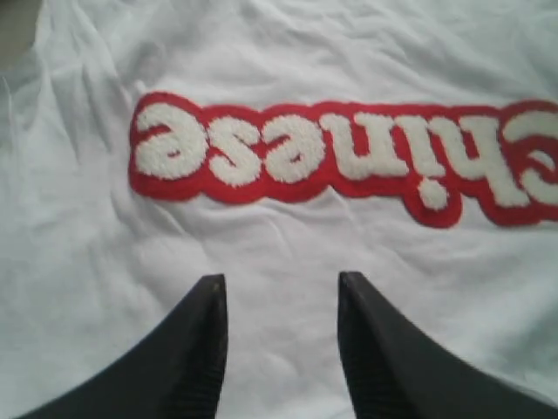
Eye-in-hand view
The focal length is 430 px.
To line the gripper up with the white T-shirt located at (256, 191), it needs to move 14 mm to the left.
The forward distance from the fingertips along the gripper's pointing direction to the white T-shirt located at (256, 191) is 136 mm.
